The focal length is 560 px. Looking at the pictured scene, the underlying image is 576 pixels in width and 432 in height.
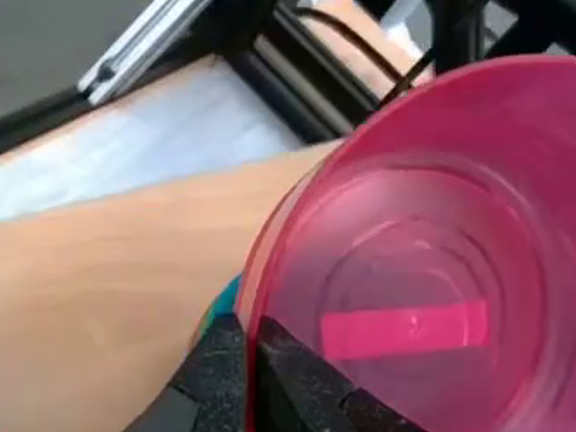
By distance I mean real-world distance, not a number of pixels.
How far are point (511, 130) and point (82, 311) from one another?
180 millimetres

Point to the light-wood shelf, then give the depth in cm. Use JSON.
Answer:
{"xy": [82, 292], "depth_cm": 23.9}

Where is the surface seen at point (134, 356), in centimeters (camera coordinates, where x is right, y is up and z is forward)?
(-6.8, -6.2, 23.6)

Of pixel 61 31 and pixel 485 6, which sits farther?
pixel 61 31

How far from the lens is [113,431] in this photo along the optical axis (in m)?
0.215

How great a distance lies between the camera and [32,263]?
23.1cm

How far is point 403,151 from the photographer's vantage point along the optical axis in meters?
0.144

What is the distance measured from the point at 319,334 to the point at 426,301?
0.030m

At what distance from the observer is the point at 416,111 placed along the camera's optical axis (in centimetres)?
13.2

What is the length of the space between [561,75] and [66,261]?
0.198 metres

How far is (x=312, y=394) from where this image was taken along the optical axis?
73mm

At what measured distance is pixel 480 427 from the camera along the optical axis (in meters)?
0.158

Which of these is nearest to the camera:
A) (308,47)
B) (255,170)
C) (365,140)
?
(365,140)

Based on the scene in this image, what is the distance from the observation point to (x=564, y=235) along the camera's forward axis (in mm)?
159

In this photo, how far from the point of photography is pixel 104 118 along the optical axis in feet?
1.076

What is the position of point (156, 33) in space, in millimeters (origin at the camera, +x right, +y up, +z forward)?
(-80, 110, 333)

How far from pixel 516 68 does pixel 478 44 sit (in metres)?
0.192

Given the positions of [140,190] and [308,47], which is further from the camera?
[308,47]
